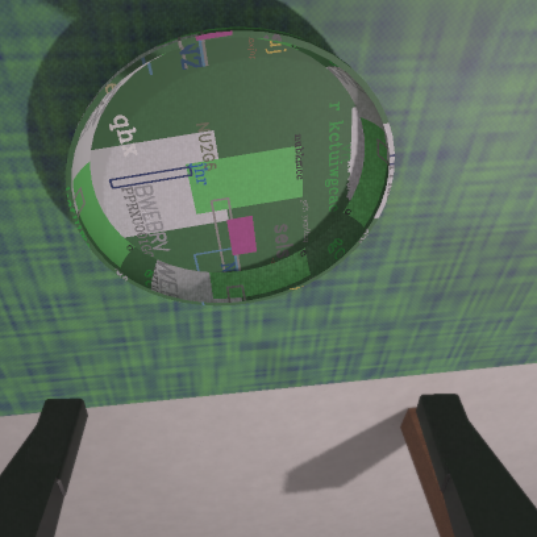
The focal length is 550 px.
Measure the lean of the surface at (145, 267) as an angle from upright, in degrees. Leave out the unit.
25
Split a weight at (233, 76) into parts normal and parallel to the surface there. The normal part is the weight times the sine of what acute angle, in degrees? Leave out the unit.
90
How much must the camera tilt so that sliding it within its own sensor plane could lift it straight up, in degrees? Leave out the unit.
45
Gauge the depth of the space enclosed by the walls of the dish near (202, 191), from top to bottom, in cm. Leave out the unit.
1.3
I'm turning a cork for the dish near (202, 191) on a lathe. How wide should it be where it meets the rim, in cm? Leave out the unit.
11.0
